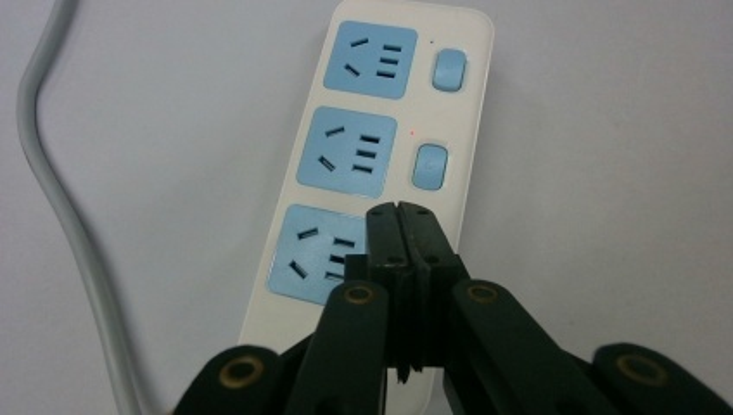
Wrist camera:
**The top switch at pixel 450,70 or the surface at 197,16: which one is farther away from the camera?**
The surface at 197,16.

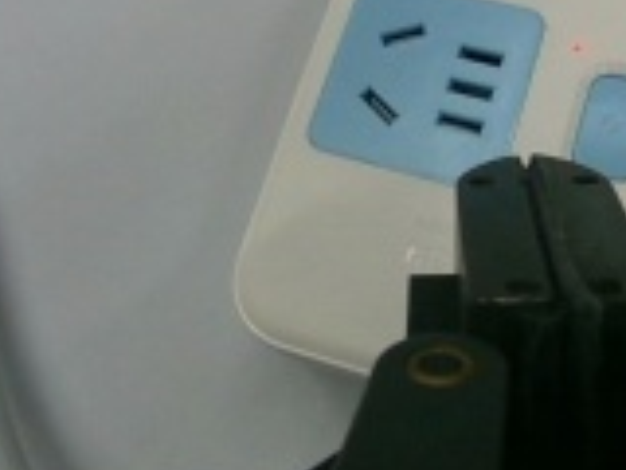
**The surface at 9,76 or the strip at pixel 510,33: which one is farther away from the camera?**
The surface at 9,76.

